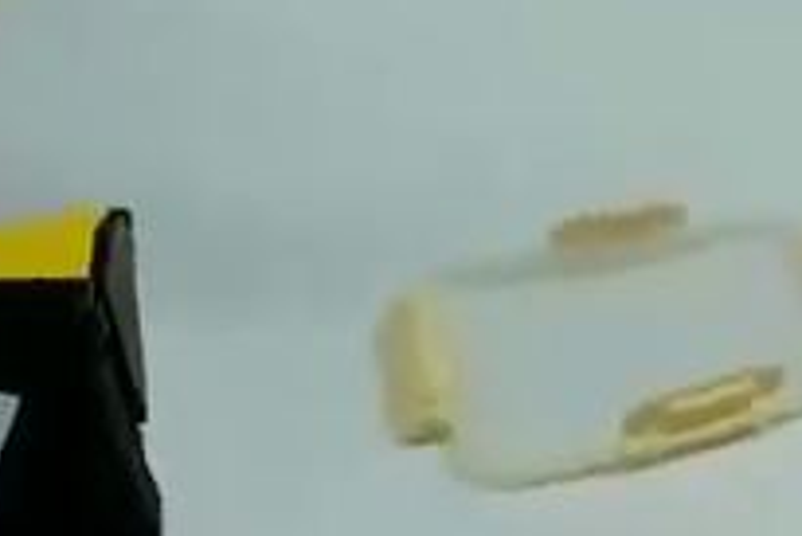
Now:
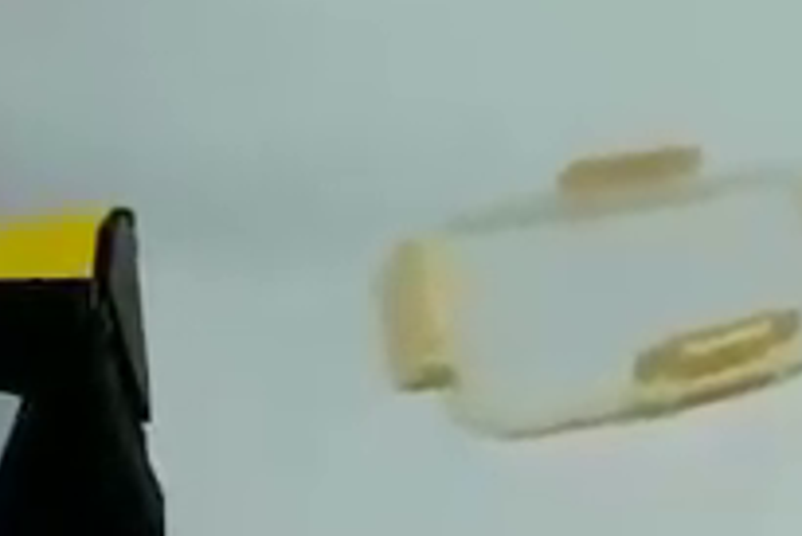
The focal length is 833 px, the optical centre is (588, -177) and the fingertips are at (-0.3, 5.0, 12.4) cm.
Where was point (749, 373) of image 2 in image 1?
[734, 425]
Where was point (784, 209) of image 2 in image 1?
[771, 262]
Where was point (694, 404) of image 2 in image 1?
[680, 455]
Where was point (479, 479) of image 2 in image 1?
[474, 529]
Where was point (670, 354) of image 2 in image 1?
[659, 409]
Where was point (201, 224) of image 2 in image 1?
[200, 276]
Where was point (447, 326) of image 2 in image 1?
[444, 381]
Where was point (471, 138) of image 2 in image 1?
[463, 192]
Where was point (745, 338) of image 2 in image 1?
[730, 393]
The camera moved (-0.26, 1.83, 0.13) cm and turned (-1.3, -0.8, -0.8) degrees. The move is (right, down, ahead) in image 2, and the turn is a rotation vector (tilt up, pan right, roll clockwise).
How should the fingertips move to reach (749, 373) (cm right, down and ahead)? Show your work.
In image 1: (734, 425)
Lens distortion: too large to triangulate
Depth ≈ 23.8 cm
Right of the camera ≈ 5.6 cm
Down from the camera ≈ 19.0 cm
Offset = (right, down, depth) - fingertips = (5.6, 19.0, 23.8) - (-0.3, 5.0, 12.4) = (5.9, 14.0, 11.4) cm
Is that point where the fingertips would close? no
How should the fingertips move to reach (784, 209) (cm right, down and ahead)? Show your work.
In image 1: (771, 262)
Lens distortion: too large to triangulate
Depth ≈ 33.1 cm
Right of the camera ≈ 8.6 cm
Down from the camera ≈ 17.0 cm
Offset = (right, down, depth) - fingertips = (8.6, 17.0, 33.1) - (-0.3, 5.0, 12.4) = (8.9, 12.0, 20.7) cm
Is that point where the fingertips would close? no
